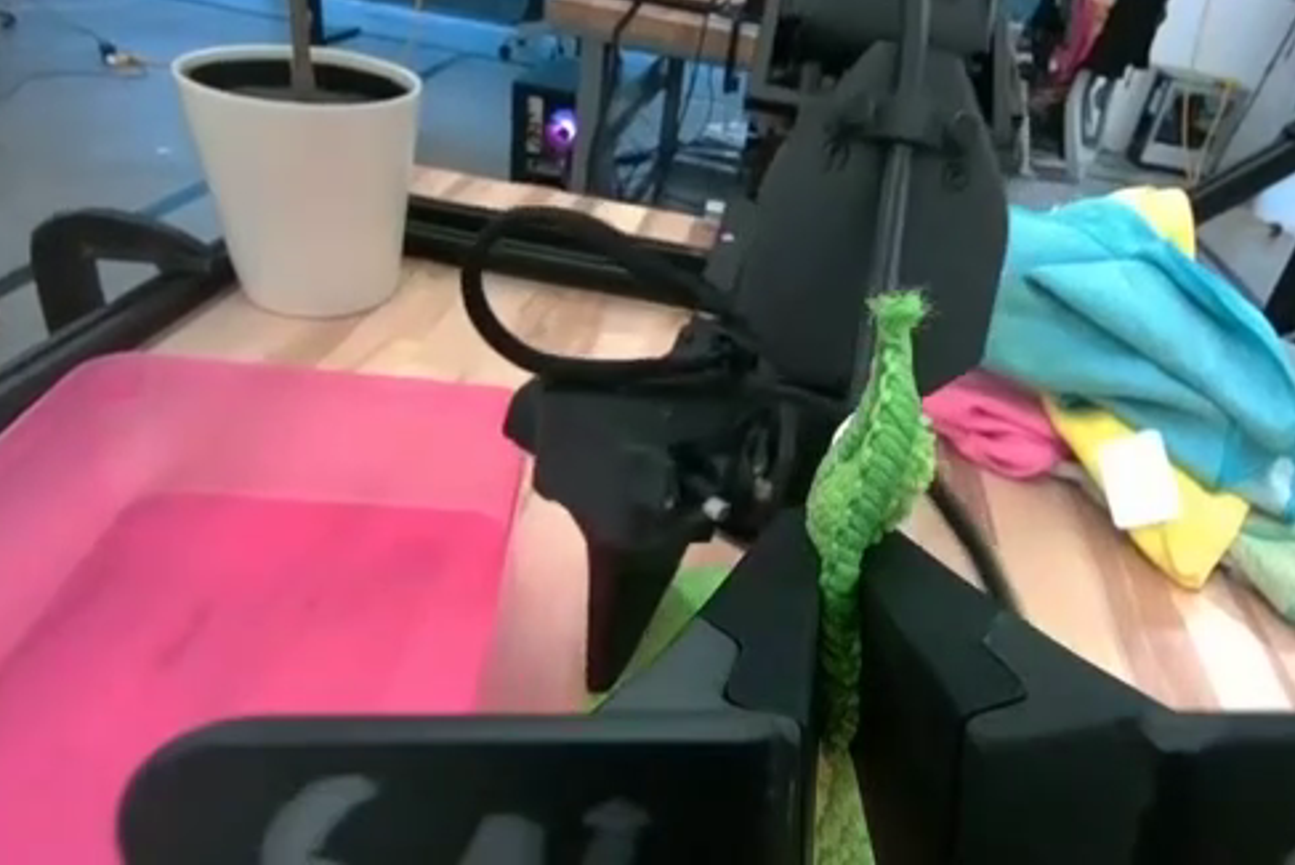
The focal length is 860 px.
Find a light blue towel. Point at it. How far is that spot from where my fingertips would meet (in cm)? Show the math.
Where the fingertips would meet: at (819, 546), depth: about 11.0 cm
Light blue towel: at (1123, 331), depth: about 47.5 cm
Forward = object depth - fingertip depth = 47.5 - 11.0 = 36.5 cm
Right of the fingertips: about 20.2 cm
Down from the fingertips: about -5.4 cm
Distance = sqrt(forward^2 + right^2 + down^2) = sqrt(36.5^2 + 20.2^2 + (-5.4)^2) = 42.1 cm
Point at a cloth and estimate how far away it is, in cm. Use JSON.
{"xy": [987, 416], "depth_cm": 51.9}
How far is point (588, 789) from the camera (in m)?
0.04
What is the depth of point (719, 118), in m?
3.39
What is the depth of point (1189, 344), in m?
0.47
